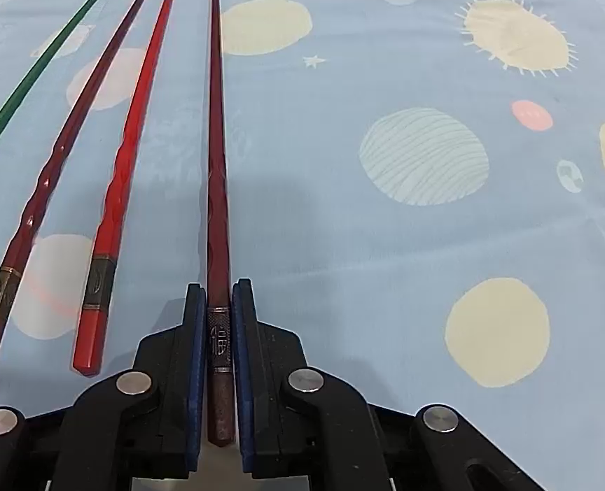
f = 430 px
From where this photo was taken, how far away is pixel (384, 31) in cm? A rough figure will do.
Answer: 19
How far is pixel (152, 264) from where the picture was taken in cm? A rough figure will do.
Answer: 14
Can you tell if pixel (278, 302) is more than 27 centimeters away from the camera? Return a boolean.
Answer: false
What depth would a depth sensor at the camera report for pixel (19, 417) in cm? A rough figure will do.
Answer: 6
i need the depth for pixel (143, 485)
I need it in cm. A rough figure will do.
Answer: 10
